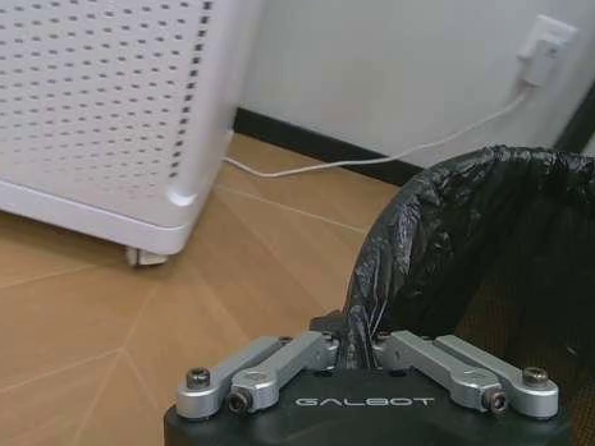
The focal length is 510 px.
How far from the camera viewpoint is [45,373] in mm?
530

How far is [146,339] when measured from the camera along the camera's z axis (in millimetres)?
602

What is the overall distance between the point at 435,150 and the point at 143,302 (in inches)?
27.66

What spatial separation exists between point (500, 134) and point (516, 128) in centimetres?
3.4

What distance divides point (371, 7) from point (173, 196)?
585mm

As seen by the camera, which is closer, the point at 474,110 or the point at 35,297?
the point at 35,297

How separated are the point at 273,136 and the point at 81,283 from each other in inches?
22.03

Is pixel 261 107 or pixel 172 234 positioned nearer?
pixel 172 234

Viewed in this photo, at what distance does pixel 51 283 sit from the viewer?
62.8cm

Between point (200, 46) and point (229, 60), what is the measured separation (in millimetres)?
46

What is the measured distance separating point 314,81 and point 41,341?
69.9 centimetres

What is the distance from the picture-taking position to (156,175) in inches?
22.71

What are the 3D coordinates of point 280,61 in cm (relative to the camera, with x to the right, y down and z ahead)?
(-3.2, -32.5, 101.2)

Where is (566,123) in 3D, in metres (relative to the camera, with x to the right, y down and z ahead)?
(0.562, -0.208, 1.016)

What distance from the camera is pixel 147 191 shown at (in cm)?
58.8

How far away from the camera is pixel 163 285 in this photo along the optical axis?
0.678 m

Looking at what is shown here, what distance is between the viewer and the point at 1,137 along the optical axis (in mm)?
567

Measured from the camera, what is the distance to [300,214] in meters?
0.926

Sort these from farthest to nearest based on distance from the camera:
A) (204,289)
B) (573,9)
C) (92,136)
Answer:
1. (573,9)
2. (204,289)
3. (92,136)

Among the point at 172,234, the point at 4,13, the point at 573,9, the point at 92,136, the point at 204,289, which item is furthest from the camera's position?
the point at 573,9

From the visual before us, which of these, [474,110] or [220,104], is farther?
[474,110]

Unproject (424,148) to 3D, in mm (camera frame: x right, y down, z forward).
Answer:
(275, -161, 1077)

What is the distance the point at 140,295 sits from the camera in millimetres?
652
